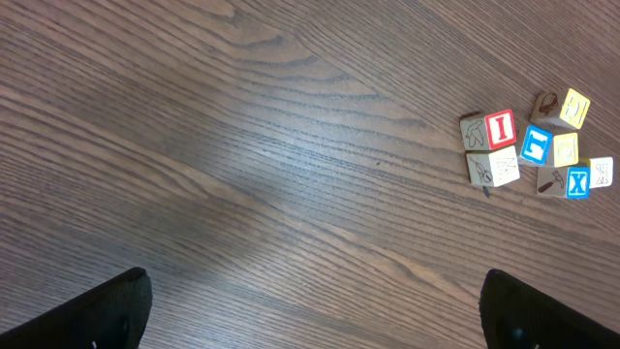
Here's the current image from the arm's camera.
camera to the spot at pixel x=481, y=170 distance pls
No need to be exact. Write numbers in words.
Twenty-eight centimetres
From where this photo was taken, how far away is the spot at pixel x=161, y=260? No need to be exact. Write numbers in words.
Twenty-three centimetres
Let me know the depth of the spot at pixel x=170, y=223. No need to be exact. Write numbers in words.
Twenty-three centimetres
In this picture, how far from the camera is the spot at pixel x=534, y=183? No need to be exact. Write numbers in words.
Thirty-three centimetres
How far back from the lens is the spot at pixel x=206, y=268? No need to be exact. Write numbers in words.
Twenty-four centimetres
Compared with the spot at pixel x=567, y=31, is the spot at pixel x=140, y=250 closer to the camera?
Yes
